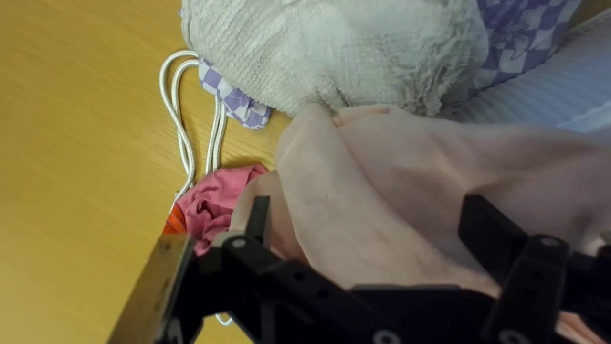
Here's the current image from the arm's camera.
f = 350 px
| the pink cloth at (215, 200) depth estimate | 0.363 m |
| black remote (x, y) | Black remote not visible |
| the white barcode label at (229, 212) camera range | Can't see any white barcode label |
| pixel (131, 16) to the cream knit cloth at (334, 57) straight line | 0.258 m |
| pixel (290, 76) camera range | 0.269 m |
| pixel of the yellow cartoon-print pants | Not in view |
